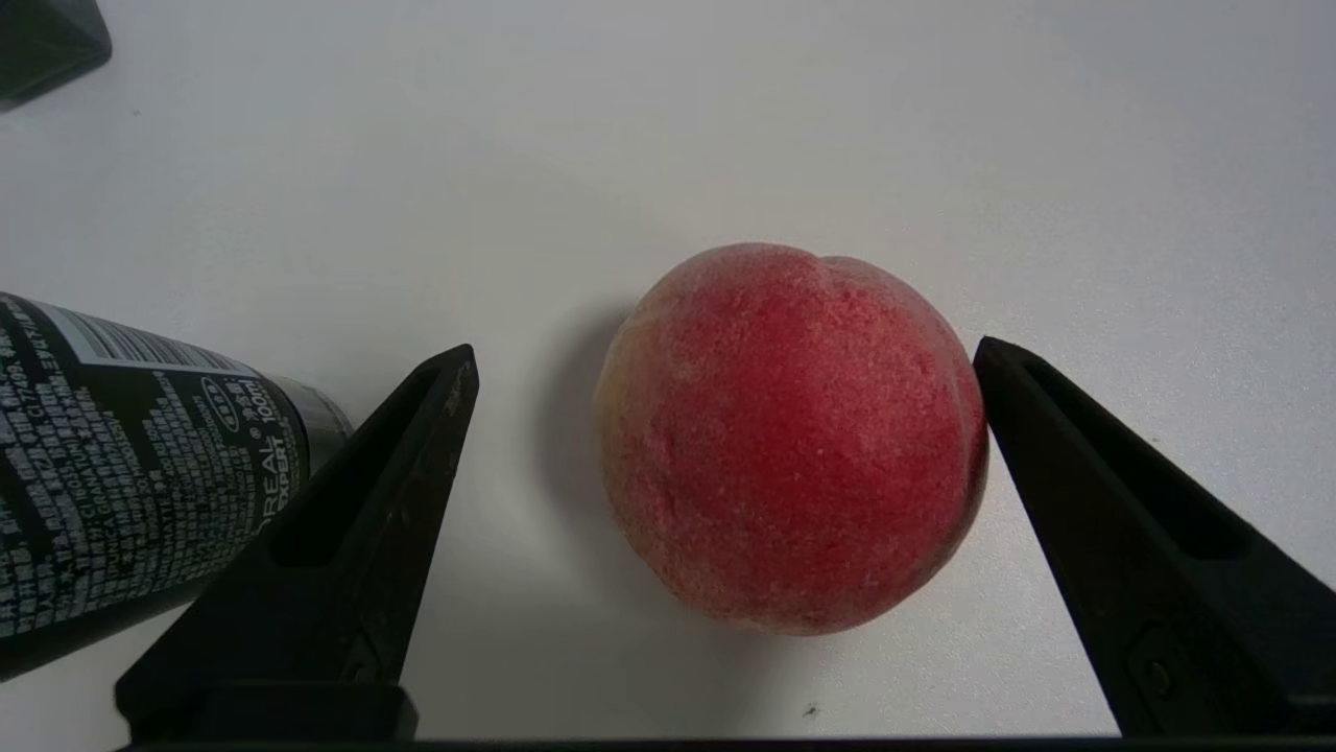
Query: How wide is the peach, for grasping purposes?
Result: roughly 69 millimetres
